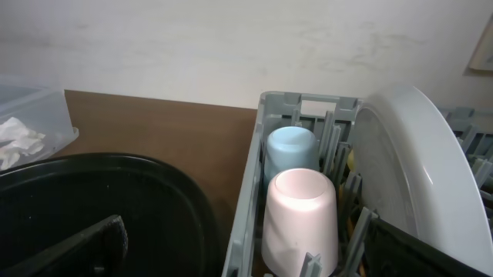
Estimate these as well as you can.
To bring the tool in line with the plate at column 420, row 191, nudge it right.
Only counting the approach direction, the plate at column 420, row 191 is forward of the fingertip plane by 2.5 centimetres.
